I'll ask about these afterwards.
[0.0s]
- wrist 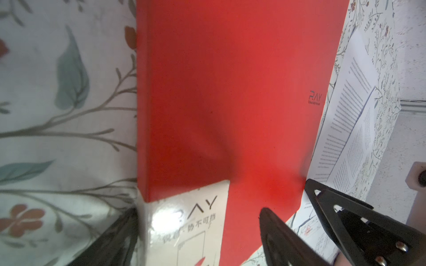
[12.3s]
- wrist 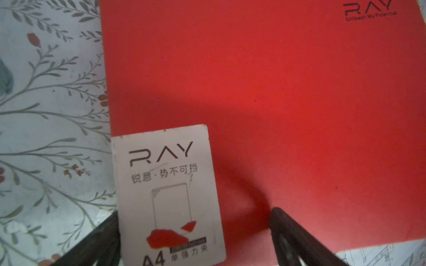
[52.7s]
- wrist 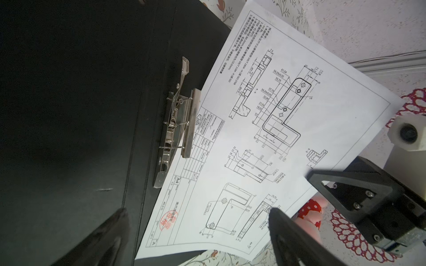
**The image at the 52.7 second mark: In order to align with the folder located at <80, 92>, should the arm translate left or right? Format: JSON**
{"answer": "left"}

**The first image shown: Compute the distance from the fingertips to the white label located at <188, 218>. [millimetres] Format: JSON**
{"answer_mm": 7}

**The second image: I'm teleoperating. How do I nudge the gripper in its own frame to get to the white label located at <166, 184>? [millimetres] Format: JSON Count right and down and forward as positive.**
{"right_mm": -19, "down_mm": -23, "forward_mm": 4}

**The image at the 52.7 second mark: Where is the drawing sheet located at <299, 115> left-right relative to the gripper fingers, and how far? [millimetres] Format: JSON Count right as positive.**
{"right_mm": 128}

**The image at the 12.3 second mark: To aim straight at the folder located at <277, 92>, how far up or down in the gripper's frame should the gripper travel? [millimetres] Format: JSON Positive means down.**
{"down_mm": -65}

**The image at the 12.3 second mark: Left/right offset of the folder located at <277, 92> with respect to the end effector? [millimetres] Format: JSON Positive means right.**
{"right_mm": 52}

